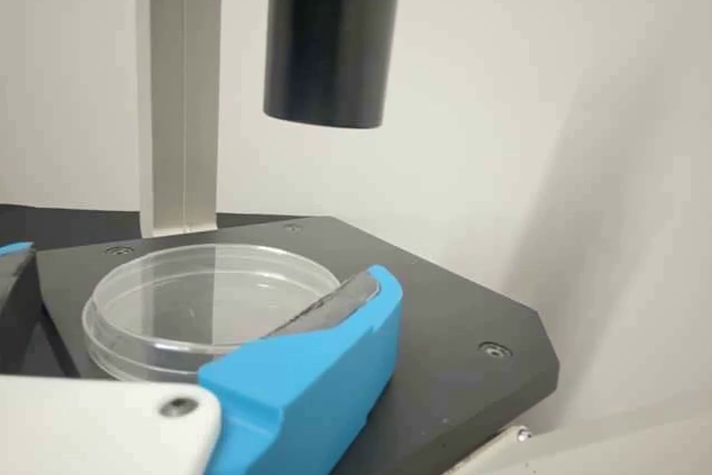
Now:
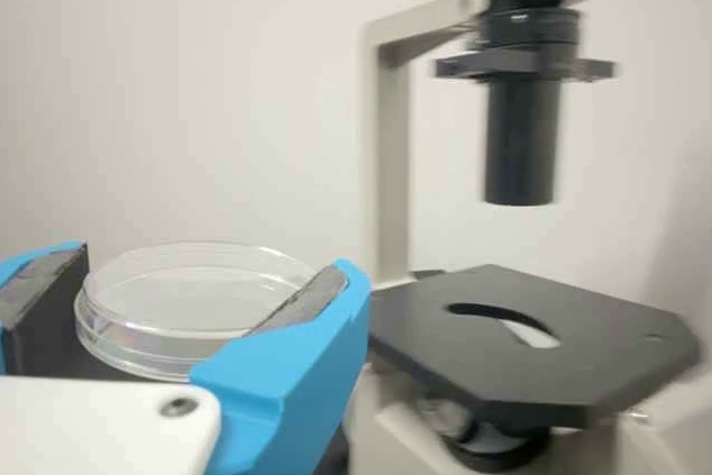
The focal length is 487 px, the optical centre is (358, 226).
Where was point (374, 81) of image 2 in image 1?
out of view
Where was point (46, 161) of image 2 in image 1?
out of view
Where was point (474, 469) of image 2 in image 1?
out of view
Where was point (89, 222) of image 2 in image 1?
out of view
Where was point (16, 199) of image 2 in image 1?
out of view
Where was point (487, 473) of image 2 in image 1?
out of view
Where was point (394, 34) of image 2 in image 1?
out of view
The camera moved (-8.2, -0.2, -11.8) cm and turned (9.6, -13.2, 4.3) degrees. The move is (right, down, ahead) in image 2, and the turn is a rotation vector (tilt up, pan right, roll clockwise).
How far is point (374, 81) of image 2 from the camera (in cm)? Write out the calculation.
Match in image 1: out of view, so can't triangulate
Depth by eye ≈ 38.8 cm
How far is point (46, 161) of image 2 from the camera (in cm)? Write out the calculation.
Match in image 1: out of view, so can't triangulate
Depth by eye ≈ 94.9 cm
